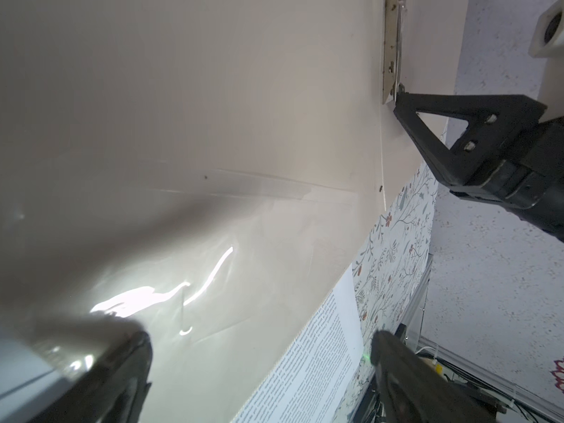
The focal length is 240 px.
How far away from the viewer does point (416, 130) sit in inches? A rough figure will do.
8 inches
How far back from the lens is point (356, 69) in inches? A rough figure will do.
6 inches
Would point (313, 351) be more than 4 inches from the camera in this shot? Answer yes or no.
Yes
how far point (341, 318) from point (7, 329)
I need it in inches. A rough figure will do.
9 inches
please estimate depth for point (341, 318)
I need it in inches. A rough figure will do.
10 inches
Report the point-to-point distance between point (14, 348) and point (416, 130). I need it in inches. A rough figure will do.
10 inches
Depth of point (321, 130) from the viewer in inches? A rough figure will do.
6 inches
